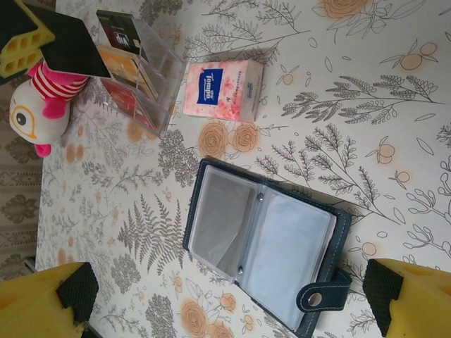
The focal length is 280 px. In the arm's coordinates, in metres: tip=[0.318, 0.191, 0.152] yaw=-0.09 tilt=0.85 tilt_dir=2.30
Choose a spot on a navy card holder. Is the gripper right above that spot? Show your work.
Navy card holder: at (271, 239)
Where the gripper would land: (346, 232)
Gap right in the image ≈ -0.059 m
Gap up in the image ≈ -0.009 m
Image right, in the arm's axes = (cos(yaw), sin(yaw)) = (cos(-0.09), sin(-0.09)) = (0.996, -0.090)
Image up, in the arm's axes = (-sin(yaw), cos(yaw)) = (0.090, 0.996)
Move = gap right × image right + gap up × image up = -0.059 × (0.996, -0.090) + (-0.009) × (0.090, 0.996) = (-0.060, -0.004) m
Goal = tip + move = (0.318, 0.191) + (-0.060, -0.004) = (0.258, 0.187) m
Length of the move = √((-0.060)² + (-0.004)²) = 0.060 m
Lined up (within 0.02 m)? 0.060 ≥ 0.02, so no
